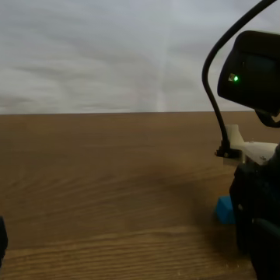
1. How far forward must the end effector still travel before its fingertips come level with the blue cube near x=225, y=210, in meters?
To be level with the blue cube near x=225, y=210, the gripper must still advance 0.202 m.
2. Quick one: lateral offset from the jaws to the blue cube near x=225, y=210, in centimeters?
With respect to the gripper tips, the lateral displacement of the blue cube near x=225, y=210 is 12.5 cm right.
